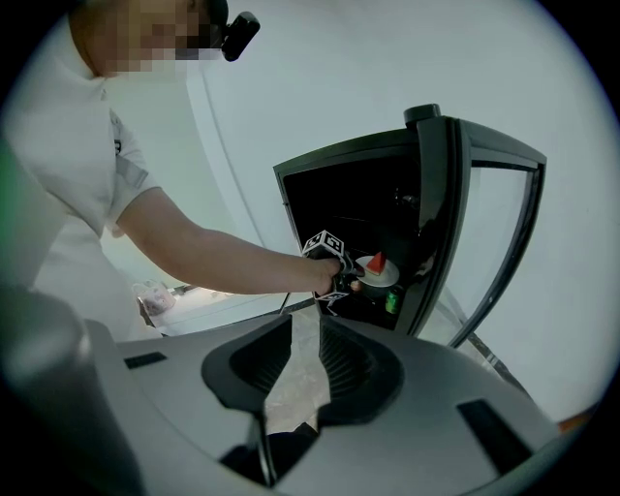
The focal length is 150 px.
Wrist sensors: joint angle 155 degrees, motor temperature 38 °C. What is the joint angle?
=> The joint angle is 155 degrees.
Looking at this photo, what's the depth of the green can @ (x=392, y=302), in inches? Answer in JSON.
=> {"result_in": 19.6}
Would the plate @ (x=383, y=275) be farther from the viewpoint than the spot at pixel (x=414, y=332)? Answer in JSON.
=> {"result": true}
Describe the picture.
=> A person in a white shirt reaches with a hand-held device into an open black microwave-like cabinet holding a white plate with a red wedge on it, seen through a fisheye camera above a dark gripper.
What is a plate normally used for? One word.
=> Serving
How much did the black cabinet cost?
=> I can't tell its price from the photo.
